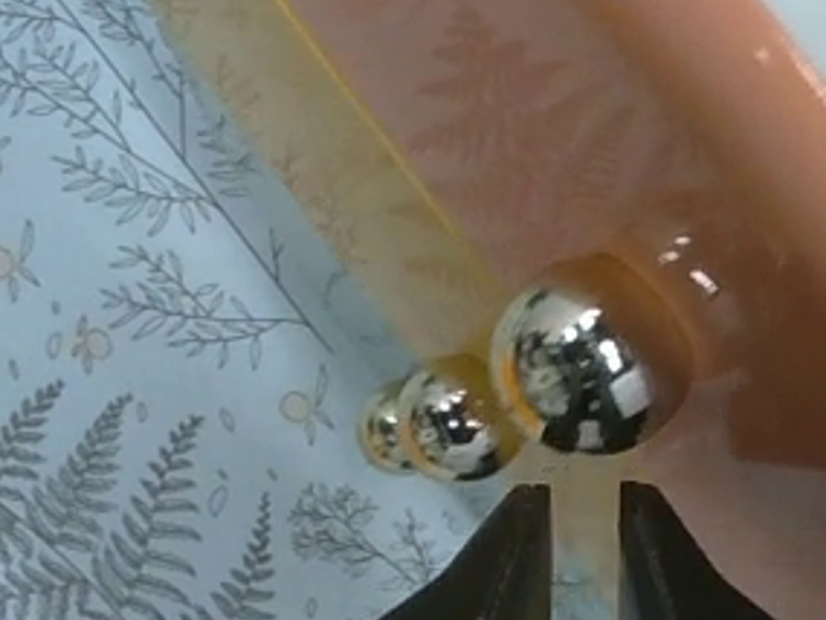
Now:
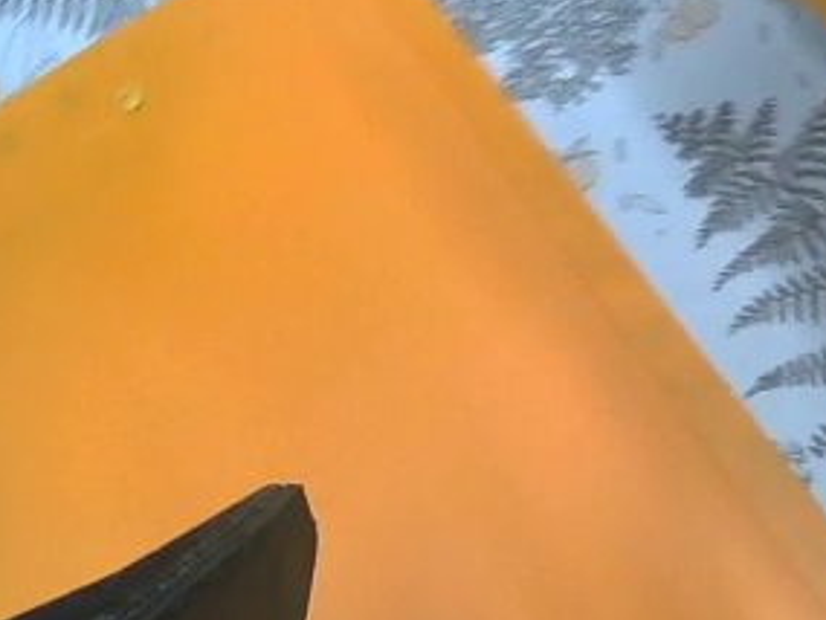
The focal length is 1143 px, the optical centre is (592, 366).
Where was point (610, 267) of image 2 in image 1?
out of view
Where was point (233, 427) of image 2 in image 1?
out of view
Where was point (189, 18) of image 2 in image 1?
out of view
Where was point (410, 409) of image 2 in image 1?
out of view
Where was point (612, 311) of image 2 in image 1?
out of view
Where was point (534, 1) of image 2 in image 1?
out of view
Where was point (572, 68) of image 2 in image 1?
out of view
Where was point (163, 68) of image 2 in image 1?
out of view
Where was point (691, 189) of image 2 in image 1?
out of view
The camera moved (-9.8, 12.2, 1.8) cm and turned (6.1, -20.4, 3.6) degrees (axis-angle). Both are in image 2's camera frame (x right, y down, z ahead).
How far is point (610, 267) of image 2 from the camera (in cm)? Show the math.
Same point in image 1: out of view, so can't triangulate
Estimated depth ≈ 31.2 cm
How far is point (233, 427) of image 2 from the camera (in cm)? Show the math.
Same point in image 1: out of view, so can't triangulate
Estimated depth ≈ 30.4 cm
